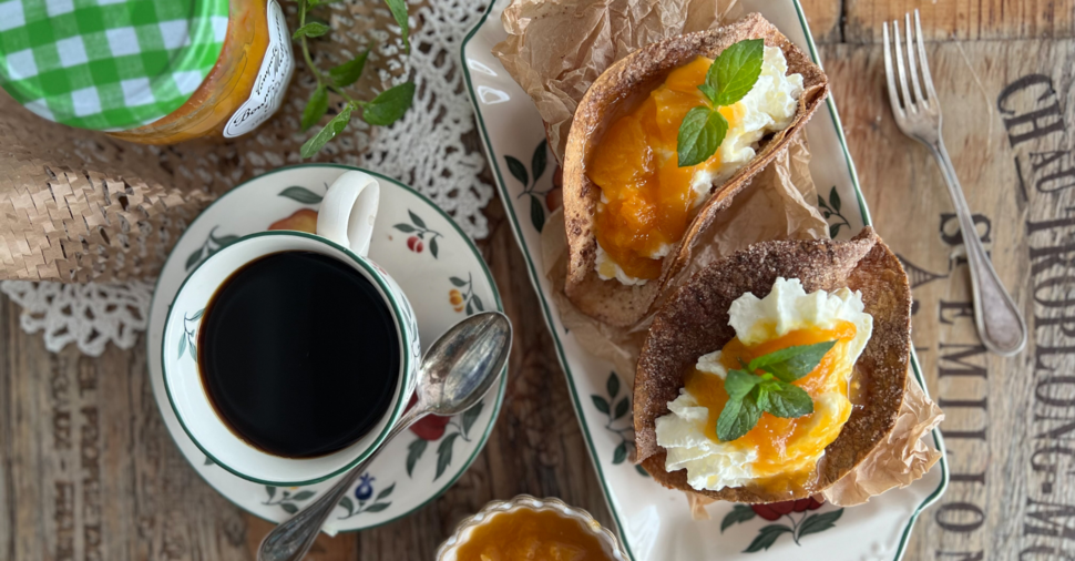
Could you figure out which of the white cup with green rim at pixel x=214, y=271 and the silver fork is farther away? the silver fork
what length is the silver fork 16.1 cm
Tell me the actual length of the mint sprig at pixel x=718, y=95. 5.6 cm
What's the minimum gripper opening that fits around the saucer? 15.2 cm
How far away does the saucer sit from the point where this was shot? 35.0 cm
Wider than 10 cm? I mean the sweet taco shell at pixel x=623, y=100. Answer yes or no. no
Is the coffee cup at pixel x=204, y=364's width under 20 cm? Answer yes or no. yes
